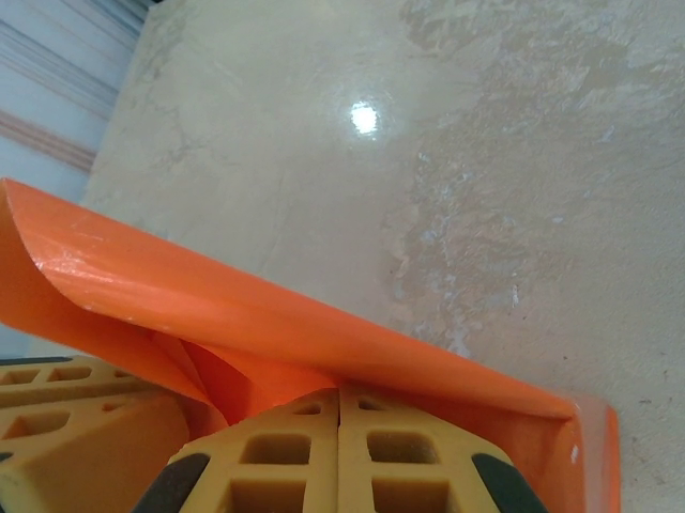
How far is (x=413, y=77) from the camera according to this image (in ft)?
1.015

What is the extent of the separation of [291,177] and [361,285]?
4.75 inches

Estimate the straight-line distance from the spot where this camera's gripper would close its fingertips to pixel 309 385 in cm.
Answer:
1.0

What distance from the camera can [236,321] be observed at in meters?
0.078

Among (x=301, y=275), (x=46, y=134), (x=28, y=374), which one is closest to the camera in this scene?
(x=28, y=374)

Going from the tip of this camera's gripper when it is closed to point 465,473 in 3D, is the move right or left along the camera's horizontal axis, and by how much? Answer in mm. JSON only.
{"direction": "right", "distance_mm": 17}

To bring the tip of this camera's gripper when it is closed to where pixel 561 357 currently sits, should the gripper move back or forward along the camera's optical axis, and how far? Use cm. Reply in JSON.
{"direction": "forward", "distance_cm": 11.4}

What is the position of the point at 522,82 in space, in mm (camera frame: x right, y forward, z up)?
(114, 260, 107)

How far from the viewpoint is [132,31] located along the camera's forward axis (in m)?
0.639

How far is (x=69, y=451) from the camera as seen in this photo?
0.080 m

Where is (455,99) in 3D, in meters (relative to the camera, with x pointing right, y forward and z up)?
(0.078, 0.284, 0.104)

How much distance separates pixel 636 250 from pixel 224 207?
1.033 feet

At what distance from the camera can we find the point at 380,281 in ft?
0.906

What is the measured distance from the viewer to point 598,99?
233mm

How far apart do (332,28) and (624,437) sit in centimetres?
36.8

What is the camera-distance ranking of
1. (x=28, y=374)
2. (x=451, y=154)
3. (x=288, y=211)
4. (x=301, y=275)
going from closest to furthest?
(x=28, y=374) → (x=451, y=154) → (x=301, y=275) → (x=288, y=211)

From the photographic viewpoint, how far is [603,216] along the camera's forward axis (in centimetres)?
21.5

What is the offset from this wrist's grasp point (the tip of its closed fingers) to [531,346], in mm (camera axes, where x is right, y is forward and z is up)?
(98, 123, -14)

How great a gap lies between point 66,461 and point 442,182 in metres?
0.241

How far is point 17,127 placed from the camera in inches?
21.37

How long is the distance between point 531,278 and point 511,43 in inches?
6.24

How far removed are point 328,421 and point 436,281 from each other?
19.1cm

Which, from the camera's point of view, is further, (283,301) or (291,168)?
(291,168)

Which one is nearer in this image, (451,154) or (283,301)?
(283,301)

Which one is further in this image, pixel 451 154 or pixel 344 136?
pixel 344 136

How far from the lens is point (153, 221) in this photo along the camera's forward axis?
44.9 cm

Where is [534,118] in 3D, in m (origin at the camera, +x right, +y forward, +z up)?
(0.116, 0.250, 0.081)
